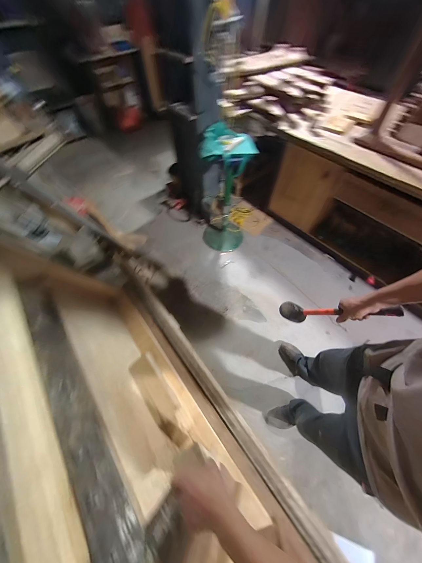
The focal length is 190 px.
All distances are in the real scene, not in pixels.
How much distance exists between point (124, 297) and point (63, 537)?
34.28 inches

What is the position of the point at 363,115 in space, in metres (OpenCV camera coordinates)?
(1.162, -1.266, 1.438)

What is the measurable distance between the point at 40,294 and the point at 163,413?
0.652 metres

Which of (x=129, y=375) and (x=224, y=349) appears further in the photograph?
(x=224, y=349)

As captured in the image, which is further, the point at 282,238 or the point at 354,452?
the point at 282,238

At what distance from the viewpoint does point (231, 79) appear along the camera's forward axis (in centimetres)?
149.0

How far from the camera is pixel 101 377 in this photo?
2.142 ft

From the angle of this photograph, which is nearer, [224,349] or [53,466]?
[53,466]

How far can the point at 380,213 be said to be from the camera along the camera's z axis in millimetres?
1233

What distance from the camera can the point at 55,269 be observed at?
80.9cm

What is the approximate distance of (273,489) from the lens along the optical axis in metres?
0.684

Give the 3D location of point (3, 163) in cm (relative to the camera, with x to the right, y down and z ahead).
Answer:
(-83.8, -47.7, 76.1)

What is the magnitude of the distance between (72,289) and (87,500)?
711 mm

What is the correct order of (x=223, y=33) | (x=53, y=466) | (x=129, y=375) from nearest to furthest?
1. (x=53, y=466)
2. (x=129, y=375)
3. (x=223, y=33)

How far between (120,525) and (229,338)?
1.007 meters

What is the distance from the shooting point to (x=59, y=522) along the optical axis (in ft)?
0.864

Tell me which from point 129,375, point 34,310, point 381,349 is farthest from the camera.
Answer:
point 129,375

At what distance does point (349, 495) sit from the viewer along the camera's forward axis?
0.975 m

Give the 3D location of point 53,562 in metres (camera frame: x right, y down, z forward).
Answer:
(-0.196, 0.350, 0.235)

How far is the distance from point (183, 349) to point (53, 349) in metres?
0.518

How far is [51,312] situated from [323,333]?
1580mm

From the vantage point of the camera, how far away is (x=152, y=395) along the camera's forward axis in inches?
28.54

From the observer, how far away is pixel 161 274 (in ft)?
5.634
